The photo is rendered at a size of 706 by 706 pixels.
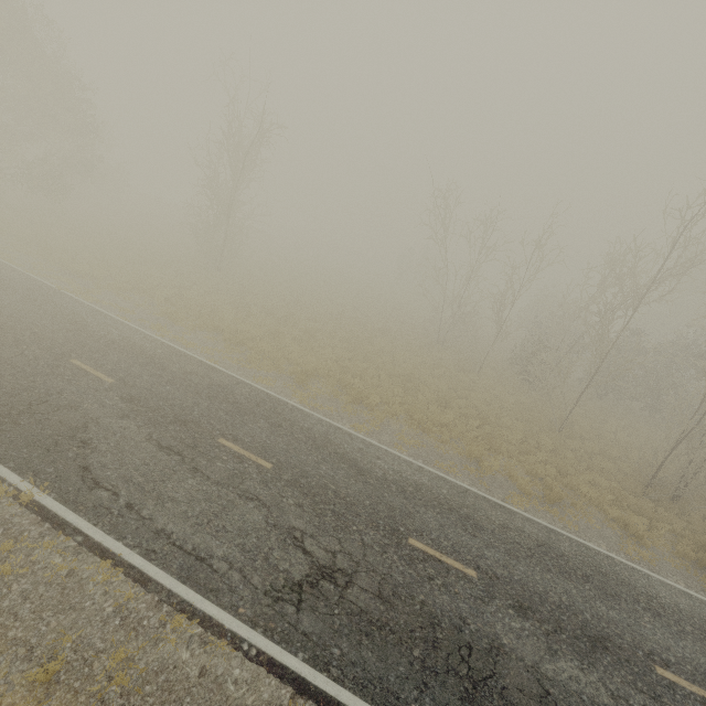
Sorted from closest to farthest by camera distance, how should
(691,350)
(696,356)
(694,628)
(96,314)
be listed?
1. (694,628)
2. (96,314)
3. (696,356)
4. (691,350)

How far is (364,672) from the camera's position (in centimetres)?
612

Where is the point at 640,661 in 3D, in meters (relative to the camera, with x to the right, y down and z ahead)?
(6.39, 6.86, 7.85)

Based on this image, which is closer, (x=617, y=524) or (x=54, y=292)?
(x=617, y=524)

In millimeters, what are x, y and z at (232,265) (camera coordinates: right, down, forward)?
(-10602, -7698, 30984)

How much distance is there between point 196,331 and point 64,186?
18649 mm

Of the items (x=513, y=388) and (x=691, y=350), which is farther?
(x=691, y=350)

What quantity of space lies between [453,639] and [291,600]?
3344mm

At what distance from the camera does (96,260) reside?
2130 cm

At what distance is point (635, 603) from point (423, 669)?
23.0 ft

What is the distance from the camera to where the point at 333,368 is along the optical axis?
56.4 ft

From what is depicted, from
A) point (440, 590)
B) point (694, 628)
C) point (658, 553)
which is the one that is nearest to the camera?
point (440, 590)

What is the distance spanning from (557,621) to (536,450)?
8418 mm

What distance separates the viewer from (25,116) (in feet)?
83.5

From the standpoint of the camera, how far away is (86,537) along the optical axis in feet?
22.2

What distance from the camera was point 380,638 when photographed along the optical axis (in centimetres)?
667

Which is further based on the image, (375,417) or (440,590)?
(375,417)

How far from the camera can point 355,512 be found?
9242 mm

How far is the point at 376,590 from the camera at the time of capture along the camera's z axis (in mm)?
7480

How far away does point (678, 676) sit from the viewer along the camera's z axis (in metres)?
7.80

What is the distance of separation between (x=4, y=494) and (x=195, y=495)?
3.57m
